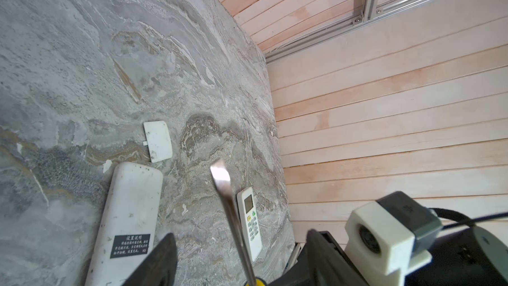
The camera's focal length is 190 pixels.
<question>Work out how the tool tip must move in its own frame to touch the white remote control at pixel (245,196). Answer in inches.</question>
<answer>Go 0.6 in right, 7.9 in down and 9.4 in forward.</answer>
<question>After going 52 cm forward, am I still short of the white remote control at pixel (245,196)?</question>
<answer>Nope.</answer>
